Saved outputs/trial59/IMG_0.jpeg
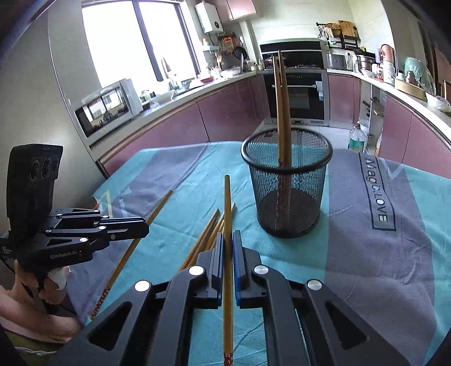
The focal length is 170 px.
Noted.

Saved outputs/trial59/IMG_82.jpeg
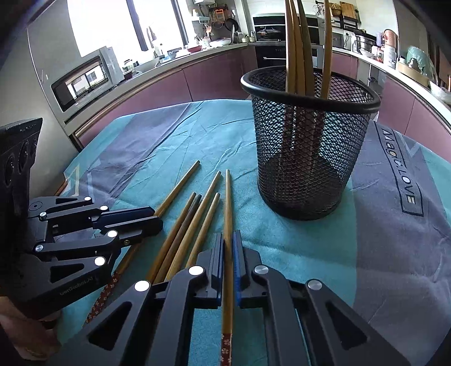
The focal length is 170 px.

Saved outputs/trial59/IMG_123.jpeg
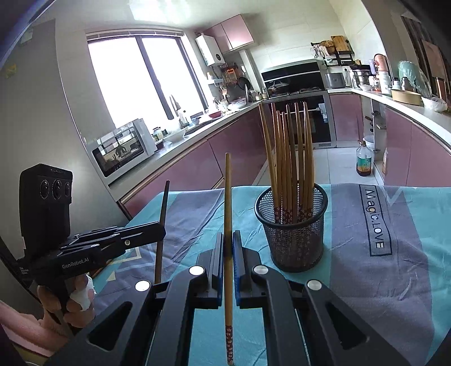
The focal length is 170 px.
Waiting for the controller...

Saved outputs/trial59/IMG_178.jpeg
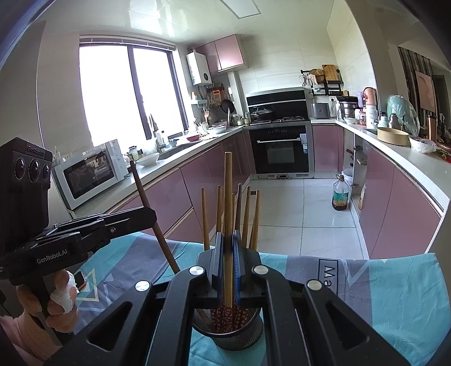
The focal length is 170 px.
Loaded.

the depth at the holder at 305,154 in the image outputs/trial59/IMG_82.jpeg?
0.3 feet.
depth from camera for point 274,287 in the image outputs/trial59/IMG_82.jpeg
0.2 feet.
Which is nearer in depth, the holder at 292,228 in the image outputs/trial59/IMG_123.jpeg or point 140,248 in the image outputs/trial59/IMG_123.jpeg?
The holder at 292,228 in the image outputs/trial59/IMG_123.jpeg.
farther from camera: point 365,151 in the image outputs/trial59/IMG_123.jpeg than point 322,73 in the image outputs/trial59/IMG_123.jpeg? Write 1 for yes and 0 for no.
0
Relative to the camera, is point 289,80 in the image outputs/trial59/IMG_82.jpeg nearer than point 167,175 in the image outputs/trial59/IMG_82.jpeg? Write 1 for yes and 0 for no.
1
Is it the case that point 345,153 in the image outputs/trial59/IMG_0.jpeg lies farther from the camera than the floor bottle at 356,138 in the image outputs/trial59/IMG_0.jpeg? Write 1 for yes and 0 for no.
0
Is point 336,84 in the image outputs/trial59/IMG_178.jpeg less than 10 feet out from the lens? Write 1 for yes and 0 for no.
1
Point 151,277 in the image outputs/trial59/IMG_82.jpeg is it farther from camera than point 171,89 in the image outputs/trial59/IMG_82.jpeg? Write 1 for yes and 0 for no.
0
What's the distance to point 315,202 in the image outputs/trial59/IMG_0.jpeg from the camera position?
0.5 feet.
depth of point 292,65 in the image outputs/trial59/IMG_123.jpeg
6.1 feet.
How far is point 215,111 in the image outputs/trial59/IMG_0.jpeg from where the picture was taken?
4.0 feet.
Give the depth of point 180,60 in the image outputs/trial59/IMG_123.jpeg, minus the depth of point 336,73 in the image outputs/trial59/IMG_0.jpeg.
1.5 feet.
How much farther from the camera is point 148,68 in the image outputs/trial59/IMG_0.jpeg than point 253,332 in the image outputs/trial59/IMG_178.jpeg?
3.6 feet.
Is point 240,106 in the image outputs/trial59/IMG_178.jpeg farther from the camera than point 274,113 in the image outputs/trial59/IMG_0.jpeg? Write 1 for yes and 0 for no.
1
